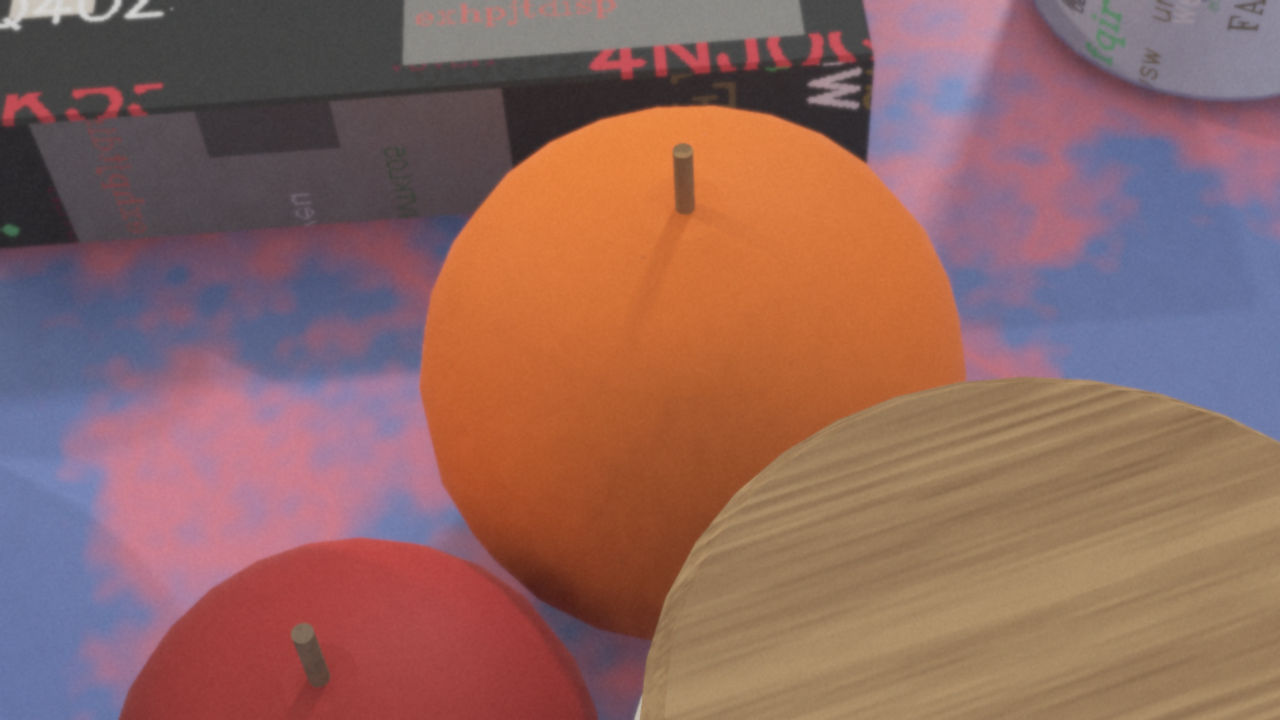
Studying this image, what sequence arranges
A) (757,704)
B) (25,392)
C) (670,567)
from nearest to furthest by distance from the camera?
(757,704)
(670,567)
(25,392)

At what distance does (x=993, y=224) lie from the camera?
32.1 cm

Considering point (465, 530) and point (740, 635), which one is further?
point (465, 530)

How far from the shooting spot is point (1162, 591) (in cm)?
14.5

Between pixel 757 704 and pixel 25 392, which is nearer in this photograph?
pixel 757 704

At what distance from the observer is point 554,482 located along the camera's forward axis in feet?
0.760

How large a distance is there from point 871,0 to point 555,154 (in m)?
0.127

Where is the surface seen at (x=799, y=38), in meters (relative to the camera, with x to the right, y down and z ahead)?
(0.026, -0.052, 0.306)

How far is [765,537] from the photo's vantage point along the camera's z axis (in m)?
0.149

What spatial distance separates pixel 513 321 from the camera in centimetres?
23.3

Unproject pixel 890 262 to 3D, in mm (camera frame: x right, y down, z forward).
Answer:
(32, -12, 238)

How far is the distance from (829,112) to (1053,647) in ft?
0.596

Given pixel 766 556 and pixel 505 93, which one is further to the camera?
pixel 505 93

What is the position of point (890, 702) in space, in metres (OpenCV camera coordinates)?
(0.019, 0.026, 0.140)

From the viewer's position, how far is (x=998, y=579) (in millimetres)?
146

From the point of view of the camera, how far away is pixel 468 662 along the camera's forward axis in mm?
215

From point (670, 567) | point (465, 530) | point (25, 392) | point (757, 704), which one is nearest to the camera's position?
point (757, 704)

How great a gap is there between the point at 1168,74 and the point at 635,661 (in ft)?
0.470

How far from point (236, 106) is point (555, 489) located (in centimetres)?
10.7

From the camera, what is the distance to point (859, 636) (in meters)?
0.144

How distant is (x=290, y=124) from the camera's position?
1.008 ft

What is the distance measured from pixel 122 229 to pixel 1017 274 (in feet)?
0.503

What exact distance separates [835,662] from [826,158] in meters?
0.115
